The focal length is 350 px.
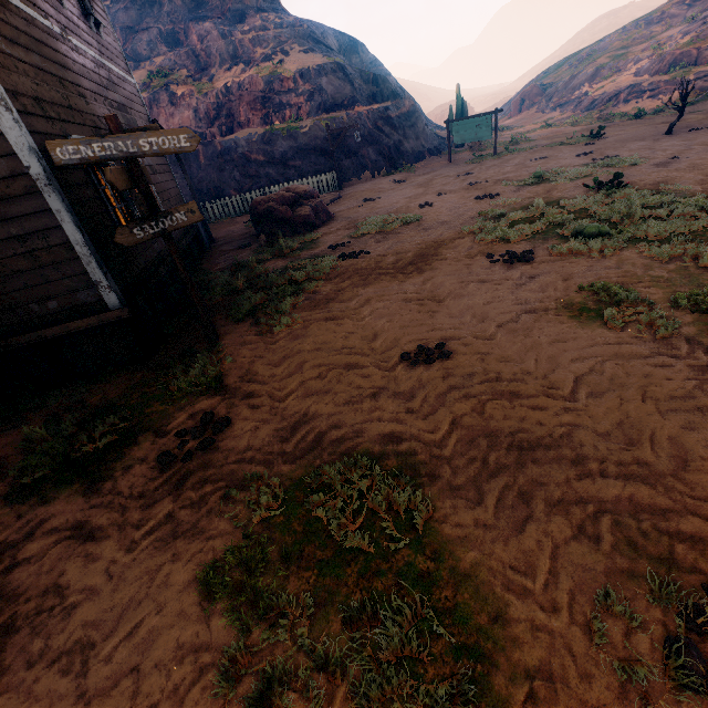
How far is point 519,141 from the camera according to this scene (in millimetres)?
24203

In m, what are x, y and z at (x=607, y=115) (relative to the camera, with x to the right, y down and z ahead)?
(17.60, -16.53, 24.55)

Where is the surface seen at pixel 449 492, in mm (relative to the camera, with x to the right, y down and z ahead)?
(785, 1139, 2904)

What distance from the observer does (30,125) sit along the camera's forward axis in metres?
4.45

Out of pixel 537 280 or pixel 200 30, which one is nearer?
pixel 537 280

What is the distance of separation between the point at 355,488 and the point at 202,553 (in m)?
1.32

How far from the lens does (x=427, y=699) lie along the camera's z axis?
1.82 meters

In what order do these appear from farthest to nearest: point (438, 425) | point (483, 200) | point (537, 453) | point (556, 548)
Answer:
point (483, 200), point (438, 425), point (537, 453), point (556, 548)

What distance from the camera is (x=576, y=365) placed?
12.7 ft

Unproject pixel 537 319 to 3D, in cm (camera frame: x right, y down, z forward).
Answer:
(252, -48, 486)

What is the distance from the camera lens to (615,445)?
9.73ft

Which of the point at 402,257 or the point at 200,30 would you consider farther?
the point at 200,30

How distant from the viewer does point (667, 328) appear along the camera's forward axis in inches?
157

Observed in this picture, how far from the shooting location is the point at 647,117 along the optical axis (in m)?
21.0

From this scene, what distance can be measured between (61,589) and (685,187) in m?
12.8

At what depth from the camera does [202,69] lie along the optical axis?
27.8 m

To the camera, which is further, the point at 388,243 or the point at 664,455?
the point at 388,243

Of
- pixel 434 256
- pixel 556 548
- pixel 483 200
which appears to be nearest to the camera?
pixel 556 548

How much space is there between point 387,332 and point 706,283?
4.30 meters

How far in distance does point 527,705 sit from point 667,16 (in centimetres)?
6172

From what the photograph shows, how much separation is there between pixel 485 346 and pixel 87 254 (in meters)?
5.55

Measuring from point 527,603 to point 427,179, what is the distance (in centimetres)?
1794

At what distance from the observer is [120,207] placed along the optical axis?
22.3 ft
